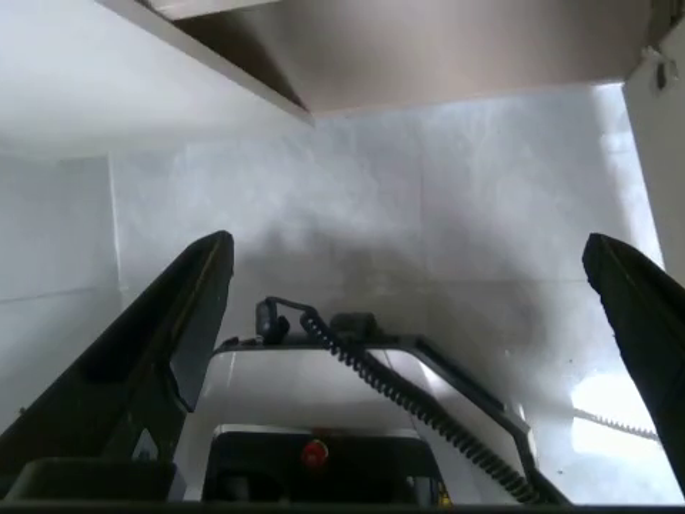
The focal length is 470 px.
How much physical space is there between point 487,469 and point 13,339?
2.178 ft

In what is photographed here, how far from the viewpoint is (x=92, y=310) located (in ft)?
2.687

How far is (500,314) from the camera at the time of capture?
2.155ft

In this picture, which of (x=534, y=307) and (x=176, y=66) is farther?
(x=534, y=307)

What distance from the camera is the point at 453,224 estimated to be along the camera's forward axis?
0.670 meters

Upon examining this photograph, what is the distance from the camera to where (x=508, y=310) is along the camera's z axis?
0.652 meters

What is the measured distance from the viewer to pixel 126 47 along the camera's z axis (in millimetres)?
345

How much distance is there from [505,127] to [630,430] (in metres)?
0.454

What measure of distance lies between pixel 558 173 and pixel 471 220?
13.3 centimetres

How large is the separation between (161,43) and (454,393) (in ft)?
1.306

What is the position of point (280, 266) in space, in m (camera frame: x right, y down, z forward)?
(-0.098, 0.015, 0.764)

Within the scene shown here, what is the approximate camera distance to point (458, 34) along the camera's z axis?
532mm

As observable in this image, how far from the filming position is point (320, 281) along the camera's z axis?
0.744m

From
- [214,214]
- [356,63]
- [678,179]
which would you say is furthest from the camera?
[214,214]

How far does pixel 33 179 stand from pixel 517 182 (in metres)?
0.706

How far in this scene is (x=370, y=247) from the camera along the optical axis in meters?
0.714

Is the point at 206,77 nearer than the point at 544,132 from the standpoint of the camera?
Yes

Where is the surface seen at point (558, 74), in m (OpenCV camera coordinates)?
(0.241, -0.203, 0.503)

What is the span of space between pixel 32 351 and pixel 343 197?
1.688ft

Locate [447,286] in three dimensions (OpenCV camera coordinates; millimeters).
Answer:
(155, 43, 679)

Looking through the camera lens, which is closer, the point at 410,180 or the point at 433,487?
the point at 433,487

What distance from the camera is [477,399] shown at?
0.466m

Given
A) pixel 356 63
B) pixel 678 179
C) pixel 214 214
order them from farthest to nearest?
pixel 214 214 → pixel 356 63 → pixel 678 179
